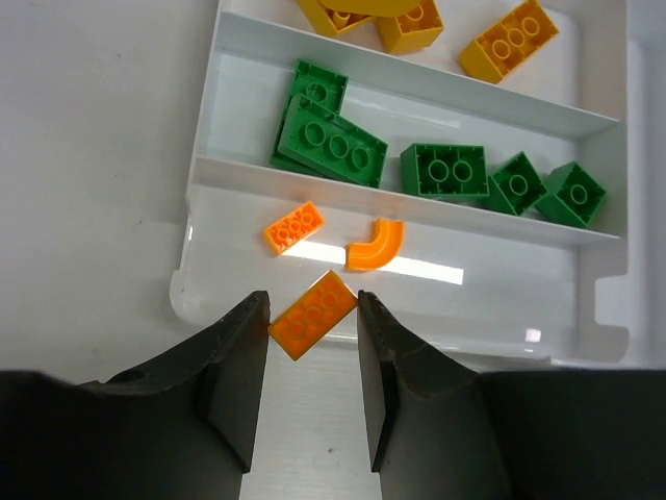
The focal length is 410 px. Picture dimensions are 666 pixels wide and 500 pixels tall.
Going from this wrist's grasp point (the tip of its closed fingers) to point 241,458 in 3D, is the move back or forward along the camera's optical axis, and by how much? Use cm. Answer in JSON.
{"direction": "back", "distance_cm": 4.9}

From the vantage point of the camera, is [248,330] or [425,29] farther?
[425,29]

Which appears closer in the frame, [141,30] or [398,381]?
[398,381]

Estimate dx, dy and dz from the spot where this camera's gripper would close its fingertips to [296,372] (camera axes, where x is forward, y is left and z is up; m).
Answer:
(0.077, 0.016, -0.048)

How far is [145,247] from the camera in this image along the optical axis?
8.38 inches

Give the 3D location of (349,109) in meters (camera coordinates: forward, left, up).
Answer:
(0.250, -0.009, 0.090)

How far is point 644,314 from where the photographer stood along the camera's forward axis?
29.6cm

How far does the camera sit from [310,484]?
8.71 inches

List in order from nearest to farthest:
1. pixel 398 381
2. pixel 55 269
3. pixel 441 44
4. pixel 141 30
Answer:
pixel 398 381 → pixel 55 269 → pixel 141 30 → pixel 441 44

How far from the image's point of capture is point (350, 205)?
234 millimetres

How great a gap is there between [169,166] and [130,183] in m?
0.022

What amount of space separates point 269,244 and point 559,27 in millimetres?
275

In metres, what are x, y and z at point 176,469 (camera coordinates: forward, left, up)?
(0.063, 0.025, -0.033)

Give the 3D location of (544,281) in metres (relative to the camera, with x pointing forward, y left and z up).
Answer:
(0.274, -0.142, -0.017)

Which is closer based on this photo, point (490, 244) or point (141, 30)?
point (141, 30)

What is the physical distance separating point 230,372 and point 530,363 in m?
0.236

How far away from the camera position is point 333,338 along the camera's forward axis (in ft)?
0.765

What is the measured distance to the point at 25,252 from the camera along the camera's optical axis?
19.8cm

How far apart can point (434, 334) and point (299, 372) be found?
0.085 m

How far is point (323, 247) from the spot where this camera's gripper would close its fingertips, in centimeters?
8.9

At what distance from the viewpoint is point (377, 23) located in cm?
25.7

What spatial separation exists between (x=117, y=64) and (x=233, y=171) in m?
0.093

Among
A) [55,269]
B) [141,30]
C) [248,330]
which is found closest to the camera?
[248,330]

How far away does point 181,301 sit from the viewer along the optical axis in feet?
0.697

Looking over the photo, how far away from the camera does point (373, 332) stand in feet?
0.335

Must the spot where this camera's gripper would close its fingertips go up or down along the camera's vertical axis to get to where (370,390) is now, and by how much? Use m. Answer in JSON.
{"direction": "down", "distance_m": 0.017}

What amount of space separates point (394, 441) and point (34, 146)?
0.750ft
